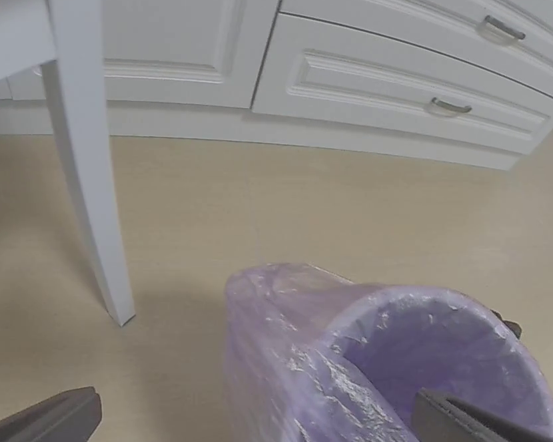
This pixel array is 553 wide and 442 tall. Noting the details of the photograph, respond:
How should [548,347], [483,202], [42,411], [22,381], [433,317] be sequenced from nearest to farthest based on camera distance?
1. [42,411]
2. [433,317]
3. [22,381]
4. [548,347]
5. [483,202]

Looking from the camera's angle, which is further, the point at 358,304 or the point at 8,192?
the point at 8,192

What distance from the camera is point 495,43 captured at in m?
0.53

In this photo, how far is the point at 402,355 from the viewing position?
274 millimetres

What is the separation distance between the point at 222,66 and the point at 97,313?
0.40 meters

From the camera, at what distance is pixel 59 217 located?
0.46m

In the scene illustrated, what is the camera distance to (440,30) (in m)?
0.50

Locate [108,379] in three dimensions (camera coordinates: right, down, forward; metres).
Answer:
(-0.193, 0.185, 0.350)

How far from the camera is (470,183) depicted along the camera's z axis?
805 millimetres

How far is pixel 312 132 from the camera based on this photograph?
0.67m

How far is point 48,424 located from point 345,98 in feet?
2.05

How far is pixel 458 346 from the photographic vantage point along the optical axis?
26.1 centimetres

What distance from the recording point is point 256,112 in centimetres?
60.3

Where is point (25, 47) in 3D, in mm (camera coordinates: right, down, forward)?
(-104, -73, 114)

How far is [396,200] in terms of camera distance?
68.0 centimetres

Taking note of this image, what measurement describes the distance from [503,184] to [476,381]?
0.79 metres

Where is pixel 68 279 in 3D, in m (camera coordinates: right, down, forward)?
(-0.273, 0.078, 0.406)

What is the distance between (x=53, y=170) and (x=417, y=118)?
68.4cm

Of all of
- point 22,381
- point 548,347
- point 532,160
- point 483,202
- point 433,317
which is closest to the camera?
point 433,317

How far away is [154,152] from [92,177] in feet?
1.33

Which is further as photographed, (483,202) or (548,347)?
(483,202)

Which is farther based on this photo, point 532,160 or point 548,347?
point 532,160

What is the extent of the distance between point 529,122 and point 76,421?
984mm
